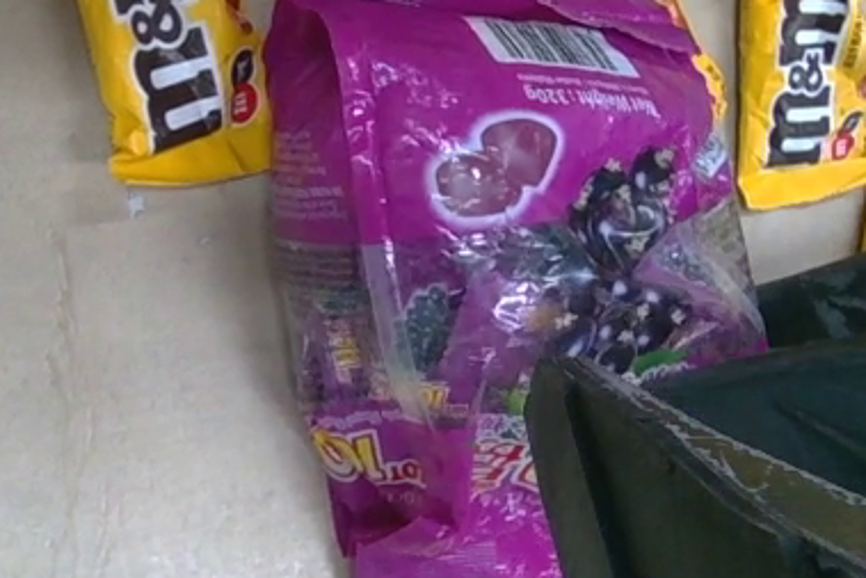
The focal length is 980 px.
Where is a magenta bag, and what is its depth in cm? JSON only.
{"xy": [503, 193], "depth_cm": 23.4}
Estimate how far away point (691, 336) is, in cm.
25.2
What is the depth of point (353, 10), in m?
0.238
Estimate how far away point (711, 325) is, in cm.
25.5
